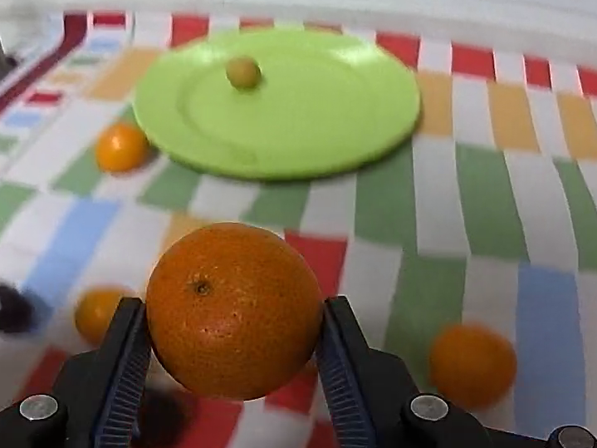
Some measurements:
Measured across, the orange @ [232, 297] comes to 3.8 cm.
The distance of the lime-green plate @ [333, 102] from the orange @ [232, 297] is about 31.0 cm.
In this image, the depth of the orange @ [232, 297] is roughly 10.2 cm.
